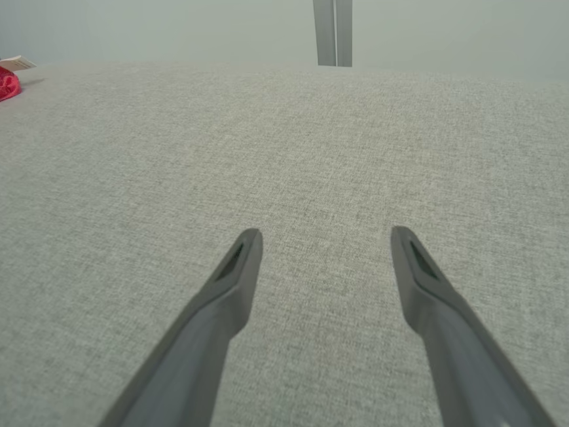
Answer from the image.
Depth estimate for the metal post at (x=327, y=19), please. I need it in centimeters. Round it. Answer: Around 61 centimeters.
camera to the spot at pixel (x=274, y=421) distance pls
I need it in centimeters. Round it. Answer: 11 centimeters from the camera.
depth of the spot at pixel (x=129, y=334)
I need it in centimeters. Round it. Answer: Maybe 14 centimeters.
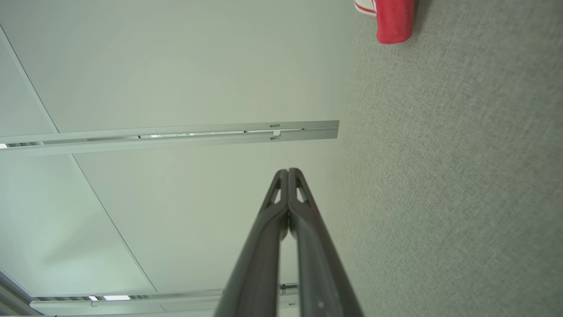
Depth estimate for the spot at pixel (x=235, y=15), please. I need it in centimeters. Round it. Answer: Around 51 centimeters.
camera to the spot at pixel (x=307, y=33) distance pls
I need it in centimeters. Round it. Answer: 54 centimeters from the camera.
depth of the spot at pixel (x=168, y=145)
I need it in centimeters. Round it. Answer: Maybe 67 centimeters.
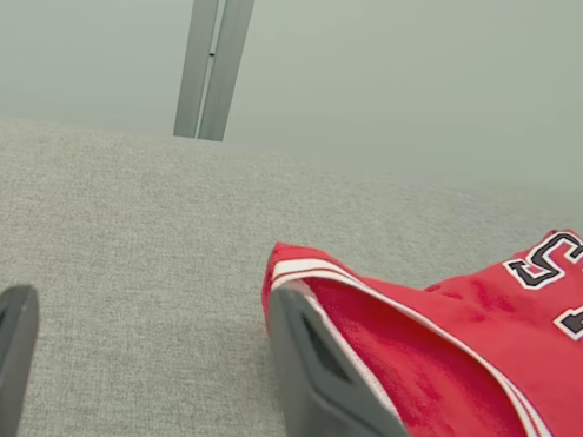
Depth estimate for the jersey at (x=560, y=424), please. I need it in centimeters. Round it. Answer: Around 24 centimeters.
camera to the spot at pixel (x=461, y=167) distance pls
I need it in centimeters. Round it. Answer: 99 centimeters from the camera.
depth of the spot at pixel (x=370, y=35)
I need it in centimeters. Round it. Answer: Maybe 85 centimeters.
